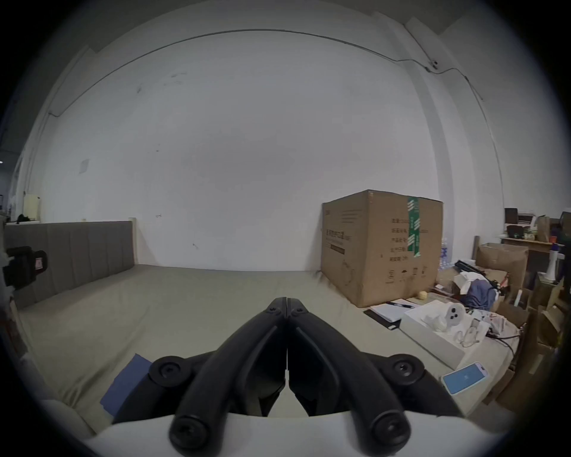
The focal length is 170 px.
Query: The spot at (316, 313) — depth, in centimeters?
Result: 59.4 cm
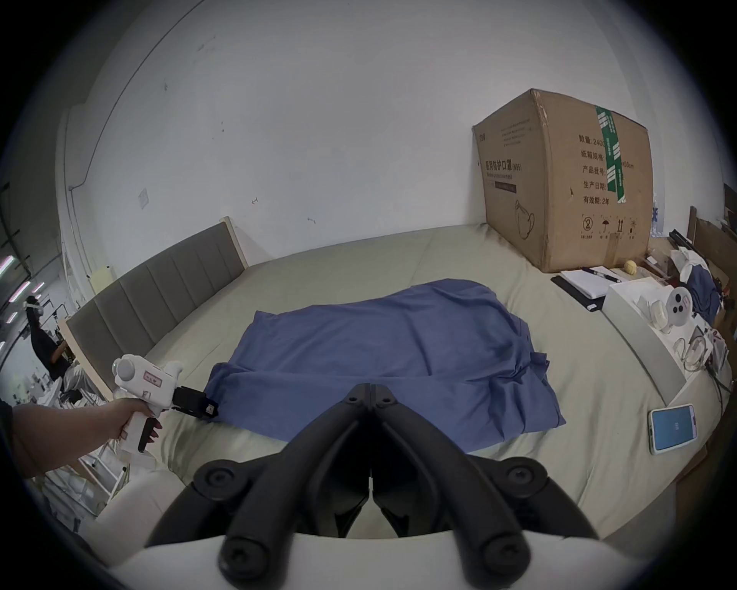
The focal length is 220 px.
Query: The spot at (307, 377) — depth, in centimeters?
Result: 36.0 cm
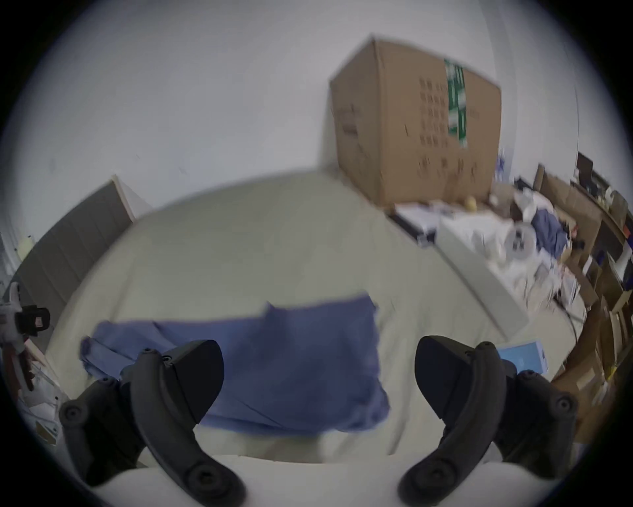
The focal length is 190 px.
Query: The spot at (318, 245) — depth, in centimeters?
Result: 41.9 cm
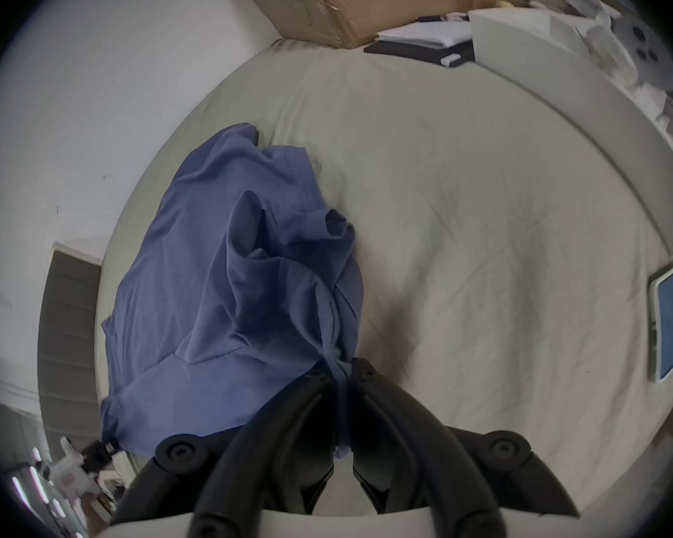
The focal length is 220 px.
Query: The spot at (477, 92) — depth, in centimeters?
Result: 13.2 cm
